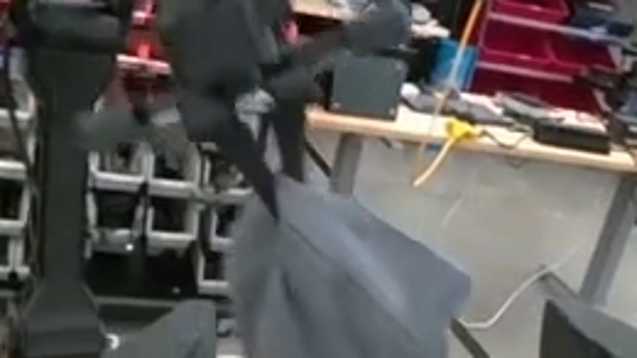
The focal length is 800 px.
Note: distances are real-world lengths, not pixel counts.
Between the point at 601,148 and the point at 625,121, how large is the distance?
1.169ft

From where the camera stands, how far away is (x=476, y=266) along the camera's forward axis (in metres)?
3.495

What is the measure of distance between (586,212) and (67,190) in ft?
13.778

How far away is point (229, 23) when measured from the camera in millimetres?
369

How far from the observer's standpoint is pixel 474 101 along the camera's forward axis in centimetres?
288.6

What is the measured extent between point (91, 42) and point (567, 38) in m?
5.156

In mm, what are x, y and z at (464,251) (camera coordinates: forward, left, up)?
(3643, -667, -333)

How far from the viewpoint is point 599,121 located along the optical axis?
295.3 cm

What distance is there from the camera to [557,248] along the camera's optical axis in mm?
3868

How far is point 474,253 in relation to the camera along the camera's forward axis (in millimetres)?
3632

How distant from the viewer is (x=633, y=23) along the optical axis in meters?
5.435

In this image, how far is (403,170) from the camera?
4.472 metres

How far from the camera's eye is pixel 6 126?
2.194 meters

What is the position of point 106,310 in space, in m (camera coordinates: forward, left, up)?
(2.353, 0.639, -0.395)

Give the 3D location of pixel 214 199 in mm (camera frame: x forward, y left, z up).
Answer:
(2394, 318, -64)
